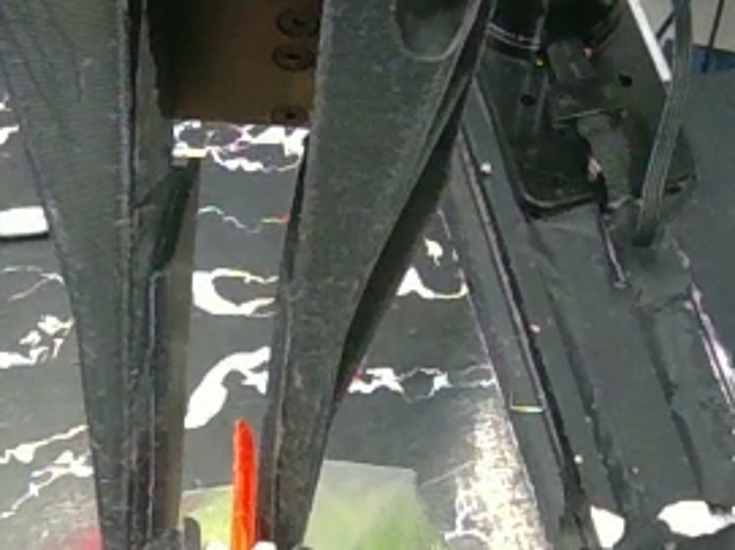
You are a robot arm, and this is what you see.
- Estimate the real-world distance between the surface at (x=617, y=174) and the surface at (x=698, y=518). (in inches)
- 5.3 in
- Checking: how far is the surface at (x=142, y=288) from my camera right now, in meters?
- 0.141 m
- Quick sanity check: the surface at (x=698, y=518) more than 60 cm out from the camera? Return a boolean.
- False
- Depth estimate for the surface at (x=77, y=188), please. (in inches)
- 5.4 in
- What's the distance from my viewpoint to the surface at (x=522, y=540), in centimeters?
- 40.8 cm
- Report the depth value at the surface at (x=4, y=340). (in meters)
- 0.443 m
